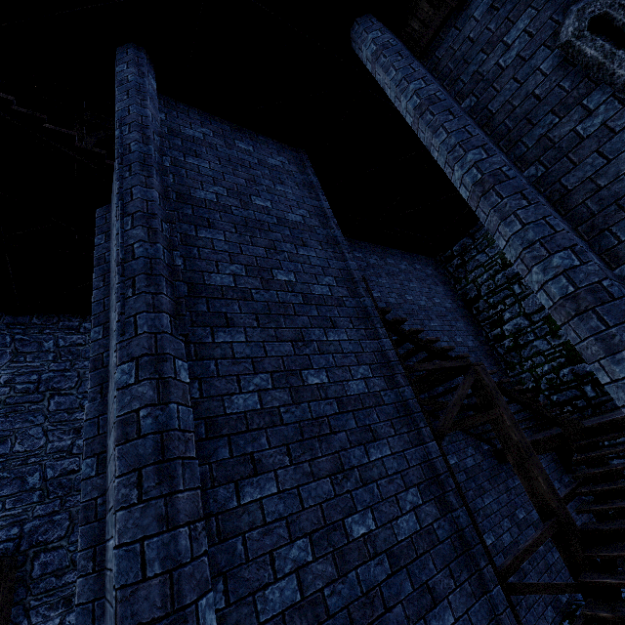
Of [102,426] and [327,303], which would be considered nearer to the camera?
[102,426]

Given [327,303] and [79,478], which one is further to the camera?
[79,478]

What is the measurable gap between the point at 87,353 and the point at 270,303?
8016mm

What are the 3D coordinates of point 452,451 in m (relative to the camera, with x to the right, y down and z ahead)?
(3.18, 3.16, 7.09)

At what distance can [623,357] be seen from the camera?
7.91 feet

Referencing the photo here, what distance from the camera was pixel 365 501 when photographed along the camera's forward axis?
10.3 feet

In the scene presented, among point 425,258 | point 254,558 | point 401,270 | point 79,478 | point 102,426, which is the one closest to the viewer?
point 254,558

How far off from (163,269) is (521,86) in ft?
15.3

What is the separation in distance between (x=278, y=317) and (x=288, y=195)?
8.95 feet

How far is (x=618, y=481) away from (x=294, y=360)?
233 inches

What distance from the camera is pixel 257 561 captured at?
241 centimetres

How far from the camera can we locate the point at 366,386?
4.01 meters

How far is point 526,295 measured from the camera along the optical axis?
10062 millimetres

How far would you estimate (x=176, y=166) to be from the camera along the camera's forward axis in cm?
443

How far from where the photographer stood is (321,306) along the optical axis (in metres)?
4.41

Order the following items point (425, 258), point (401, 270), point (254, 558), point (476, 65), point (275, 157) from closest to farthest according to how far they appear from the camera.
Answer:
point (254, 558) → point (476, 65) → point (275, 157) → point (401, 270) → point (425, 258)

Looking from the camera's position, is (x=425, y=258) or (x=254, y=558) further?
(x=425, y=258)

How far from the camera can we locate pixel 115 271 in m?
2.83

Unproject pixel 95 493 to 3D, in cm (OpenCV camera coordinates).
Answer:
(-201, 168, 289)

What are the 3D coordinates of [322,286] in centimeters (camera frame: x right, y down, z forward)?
(15, -39, 466)

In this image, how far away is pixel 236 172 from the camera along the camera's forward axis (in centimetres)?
512

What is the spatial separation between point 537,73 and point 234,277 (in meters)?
4.34

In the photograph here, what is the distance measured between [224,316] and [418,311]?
7550mm
